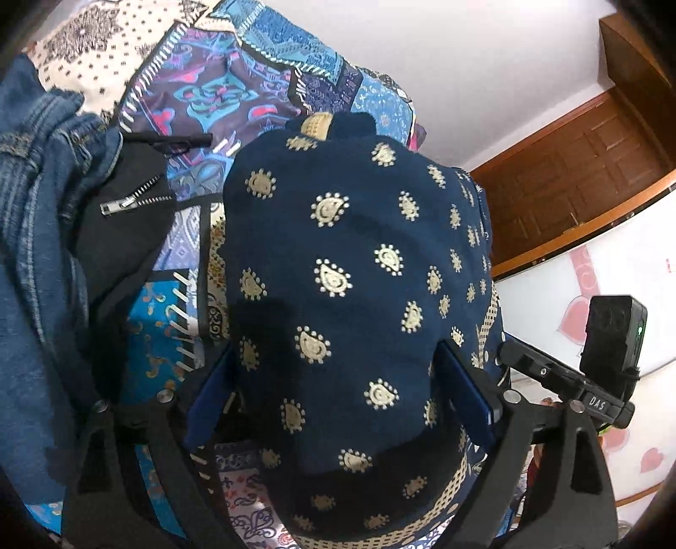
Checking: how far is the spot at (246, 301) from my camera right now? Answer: 0.081 m.
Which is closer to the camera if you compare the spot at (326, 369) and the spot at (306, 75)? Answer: The spot at (326, 369).
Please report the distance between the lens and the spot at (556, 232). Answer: 1.300 m.
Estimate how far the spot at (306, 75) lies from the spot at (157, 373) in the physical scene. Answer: 0.407 m.
